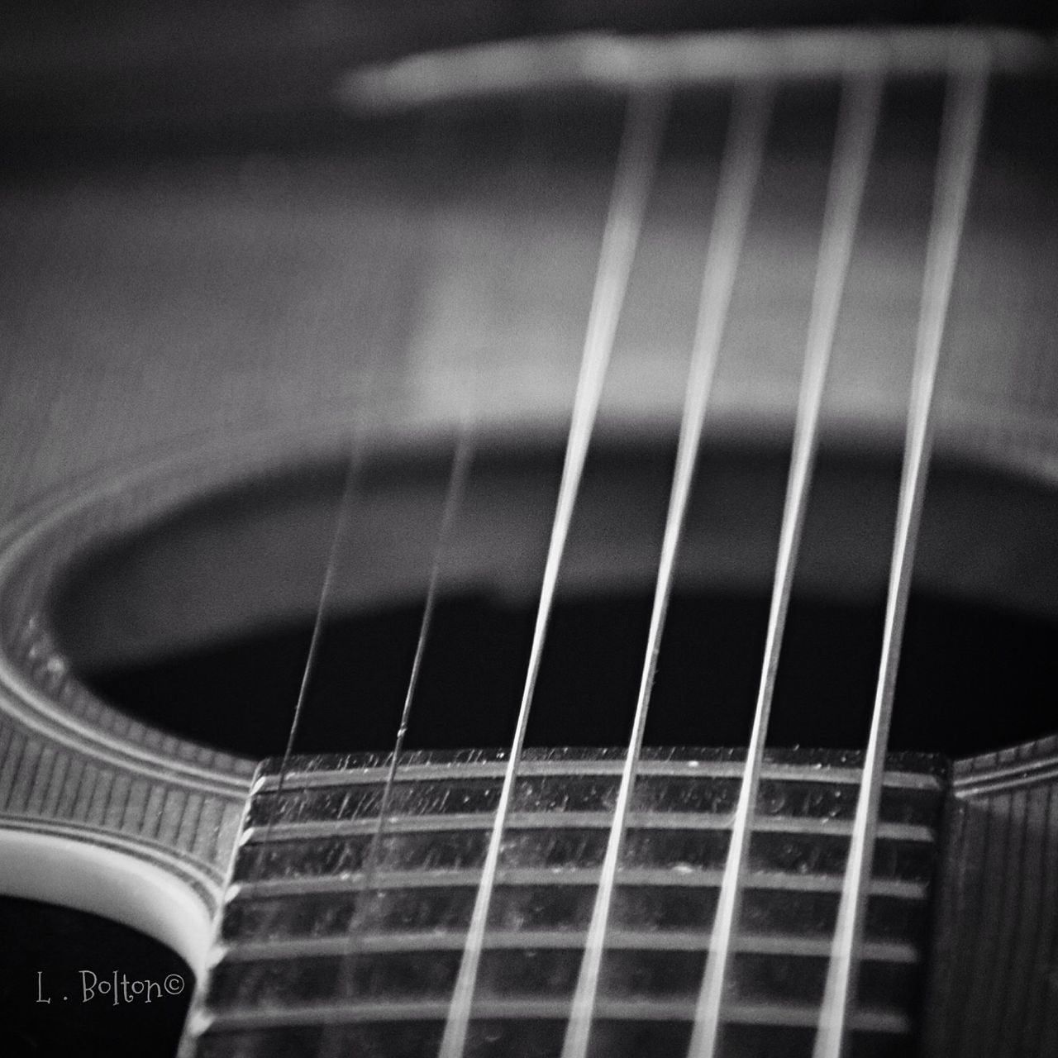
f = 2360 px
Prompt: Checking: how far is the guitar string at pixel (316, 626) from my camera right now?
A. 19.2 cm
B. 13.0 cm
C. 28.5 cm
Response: A.

